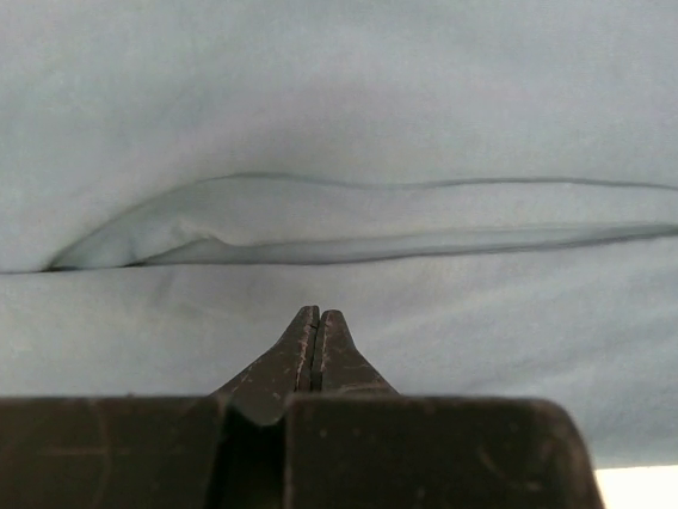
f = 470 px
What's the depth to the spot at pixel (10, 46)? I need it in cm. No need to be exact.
18 centimeters.
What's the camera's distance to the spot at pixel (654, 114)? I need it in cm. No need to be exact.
17 centimeters.
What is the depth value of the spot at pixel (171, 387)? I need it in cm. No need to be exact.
21 centimeters.
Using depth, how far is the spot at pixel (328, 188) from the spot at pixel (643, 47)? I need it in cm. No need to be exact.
12 centimeters.
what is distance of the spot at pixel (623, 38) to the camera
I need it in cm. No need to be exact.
17 centimeters.
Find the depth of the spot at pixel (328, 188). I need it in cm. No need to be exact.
19 centimeters.
